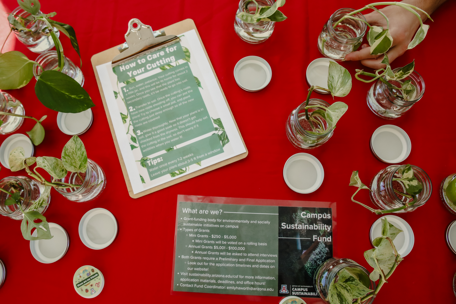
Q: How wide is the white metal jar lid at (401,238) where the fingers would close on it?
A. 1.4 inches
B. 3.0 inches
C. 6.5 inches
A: B. 3.0 inches
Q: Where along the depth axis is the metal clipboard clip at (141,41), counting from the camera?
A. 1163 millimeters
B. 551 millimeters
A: B. 551 millimeters
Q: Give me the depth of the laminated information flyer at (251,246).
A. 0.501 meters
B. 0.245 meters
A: A. 0.501 meters
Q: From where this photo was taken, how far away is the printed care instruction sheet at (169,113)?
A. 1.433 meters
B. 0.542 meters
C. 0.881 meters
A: B. 0.542 meters
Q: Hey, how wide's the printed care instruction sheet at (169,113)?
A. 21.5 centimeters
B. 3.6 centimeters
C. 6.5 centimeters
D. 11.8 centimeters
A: A. 21.5 centimeters
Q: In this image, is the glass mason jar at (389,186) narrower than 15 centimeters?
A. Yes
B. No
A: A. Yes
